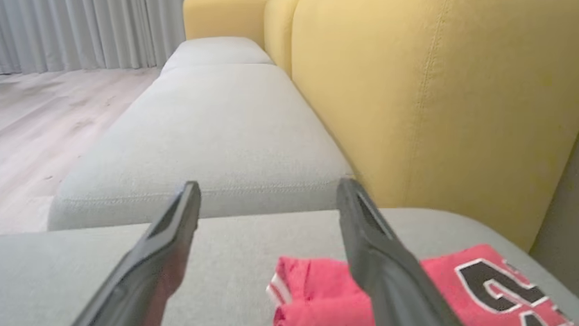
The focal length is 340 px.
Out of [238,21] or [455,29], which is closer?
[455,29]

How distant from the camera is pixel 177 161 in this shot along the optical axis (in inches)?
23.92

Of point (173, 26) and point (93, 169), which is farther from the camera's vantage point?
point (173, 26)

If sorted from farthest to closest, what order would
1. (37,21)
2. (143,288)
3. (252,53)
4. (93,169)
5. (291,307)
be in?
(37,21)
(252,53)
(93,169)
(291,307)
(143,288)

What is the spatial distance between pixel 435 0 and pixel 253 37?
233.5 cm

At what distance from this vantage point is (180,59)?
5.608 ft

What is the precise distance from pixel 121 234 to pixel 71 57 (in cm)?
374.0

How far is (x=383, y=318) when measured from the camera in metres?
0.075

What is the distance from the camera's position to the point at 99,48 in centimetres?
332.8

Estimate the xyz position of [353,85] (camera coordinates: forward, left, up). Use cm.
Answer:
(73.0, -13.3, 16.3)

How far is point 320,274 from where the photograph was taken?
24.5cm

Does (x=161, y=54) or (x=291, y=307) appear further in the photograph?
(x=161, y=54)

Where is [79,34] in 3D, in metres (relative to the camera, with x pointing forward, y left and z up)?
(3.238, 2.103, 1.292)

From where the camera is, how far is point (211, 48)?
190.0 centimetres

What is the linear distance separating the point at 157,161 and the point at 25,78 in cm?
349.3

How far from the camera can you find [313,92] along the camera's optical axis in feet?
3.593

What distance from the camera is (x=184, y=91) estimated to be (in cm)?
100.7

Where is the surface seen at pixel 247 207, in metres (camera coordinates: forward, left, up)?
(0.564, 0.070, -0.073)

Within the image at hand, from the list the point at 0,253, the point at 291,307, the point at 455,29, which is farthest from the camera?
the point at 455,29

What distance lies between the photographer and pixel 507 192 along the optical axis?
23.14 inches

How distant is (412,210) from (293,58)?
1.130 m

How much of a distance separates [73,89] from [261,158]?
270.1cm

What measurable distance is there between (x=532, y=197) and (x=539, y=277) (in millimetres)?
275
